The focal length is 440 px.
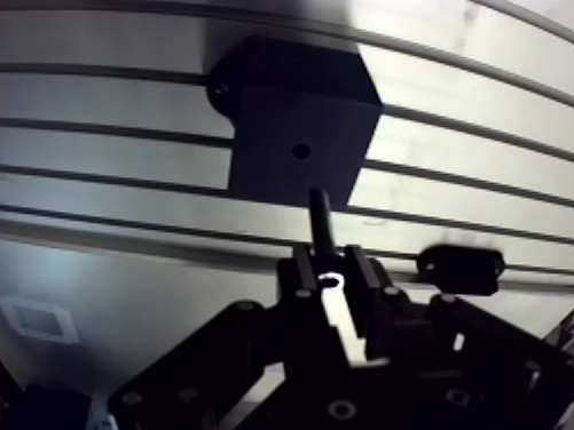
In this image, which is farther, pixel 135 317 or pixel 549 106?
pixel 135 317

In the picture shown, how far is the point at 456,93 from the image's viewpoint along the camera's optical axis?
293 mm

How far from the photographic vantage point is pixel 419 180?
1.147 feet

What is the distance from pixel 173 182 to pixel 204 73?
10.0 centimetres

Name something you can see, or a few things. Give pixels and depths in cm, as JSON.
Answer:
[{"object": "dark block", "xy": [303, 113], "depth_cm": 22.5}]

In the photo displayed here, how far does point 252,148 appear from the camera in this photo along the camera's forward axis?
239 mm

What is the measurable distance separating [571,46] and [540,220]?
0.186 metres

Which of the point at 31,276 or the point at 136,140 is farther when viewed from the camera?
the point at 31,276

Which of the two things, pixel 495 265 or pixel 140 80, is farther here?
pixel 495 265

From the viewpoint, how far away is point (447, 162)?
0.338 metres

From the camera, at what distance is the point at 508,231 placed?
0.403m

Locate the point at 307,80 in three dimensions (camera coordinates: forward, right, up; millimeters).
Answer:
(227, 12, 72)

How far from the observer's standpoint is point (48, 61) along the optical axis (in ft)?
0.850

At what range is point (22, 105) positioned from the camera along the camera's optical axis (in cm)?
28.1

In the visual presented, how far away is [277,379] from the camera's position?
0.567 metres

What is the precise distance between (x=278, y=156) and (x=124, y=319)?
321 millimetres

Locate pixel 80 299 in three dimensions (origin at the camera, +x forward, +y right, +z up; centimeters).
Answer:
(43.4, -22.2, -9.2)

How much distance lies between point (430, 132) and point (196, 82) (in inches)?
6.87
